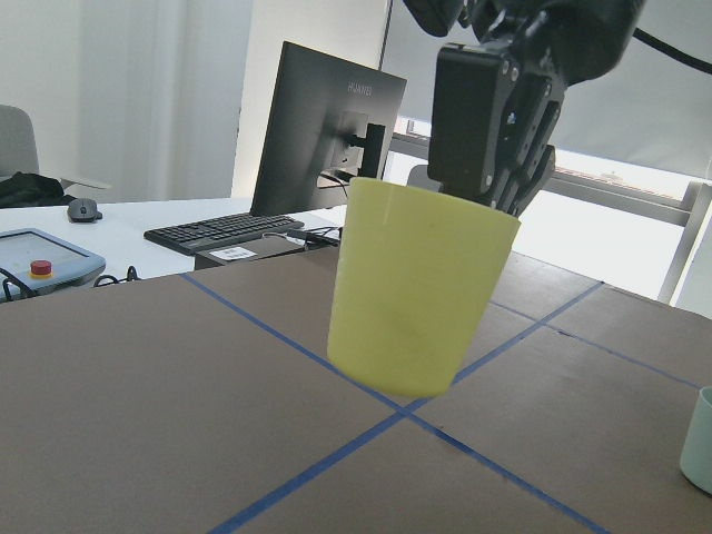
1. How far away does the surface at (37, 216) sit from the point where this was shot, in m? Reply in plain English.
Along the camera's viewing axis, the surface at (37, 216) is 1.120 m out.
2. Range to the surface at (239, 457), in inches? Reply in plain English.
The surface at (239, 457) has a depth from the camera of 16.4 in.
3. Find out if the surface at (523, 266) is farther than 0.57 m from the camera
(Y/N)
Y.
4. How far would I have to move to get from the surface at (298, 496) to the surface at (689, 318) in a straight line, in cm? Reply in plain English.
The surface at (689, 318) lies at a distance from the surface at (298, 496) of about 90.4 cm.
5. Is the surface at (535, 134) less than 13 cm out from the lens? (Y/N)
N.
